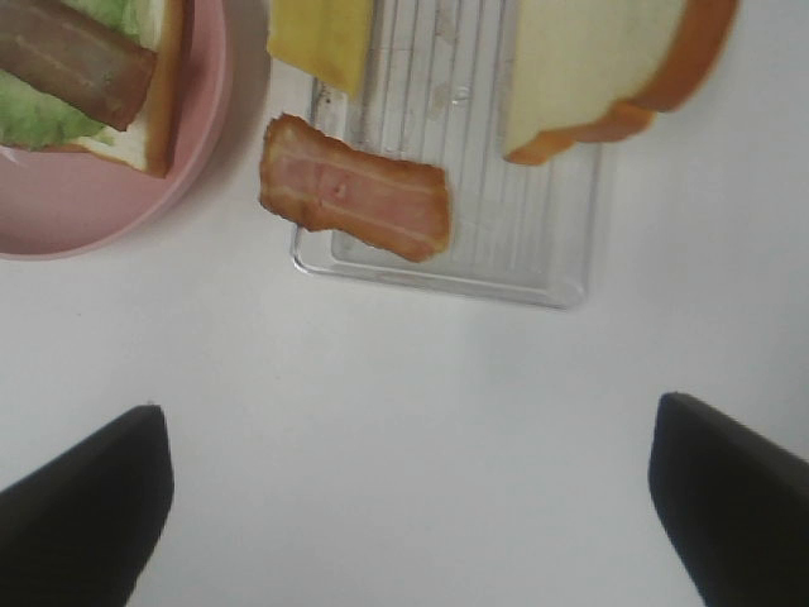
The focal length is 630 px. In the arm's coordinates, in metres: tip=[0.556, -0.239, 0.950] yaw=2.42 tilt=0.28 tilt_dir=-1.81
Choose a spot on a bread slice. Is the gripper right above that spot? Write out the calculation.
Bread slice: pixel (594, 65)
Spot straight below the gripper: (448, 294)
Error right in the image ~ 0.056 m
Error up in the image ~ 0.098 m
Image right, in the arm's axes = (cos(yaw), sin(yaw)) = (cos(2.42), sin(2.42)) = (-0.751, 0.661)
Image up, in the arm's axes = (-sin(yaw), cos(yaw)) = (-0.661, -0.751)
Move = error right * image right + error up * image up = 0.056 * (-0.751, 0.661) + 0.098 * (-0.661, -0.751) = (-0.107, -0.037) m
New position = tip + move = (0.556, -0.239) + (-0.107, -0.037) = (0.449, -0.276) m
Distance to move = sqrt((-0.107)**2 + (-0.037)**2) = 0.113 m
Lined up (within 0.02 m)? 0.113 >= 0.02, so no
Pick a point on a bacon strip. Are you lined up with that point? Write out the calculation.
Bacon strip: pixel (355, 190)
Spot straight below the gripper: (448, 294)
Error right in the image ~ -0.043 m
Error up in the image ~ 0.052 m
Image right, in the arm's axes = (cos(yaw), sin(yaw)) = (cos(2.42), sin(2.42)) = (-0.751, 0.661)
Image up, in the arm's axes = (-sin(yaw), cos(yaw)) = (-0.661, -0.751)
Move = error right * image right + error up * image up = -0.043 * (-0.751, 0.661) + 0.052 * (-0.661, -0.751) = (-0.002, -0.067) m
New position = tip + move = (0.556, -0.239) + (-0.002, -0.067) = (0.554, -0.306) m
Distance to move = sqrt((-0.002)**2 + (-0.067)**2) = 0.067 m
Lined up (within 0.02 m)? 0.067 >= 0.02, so no
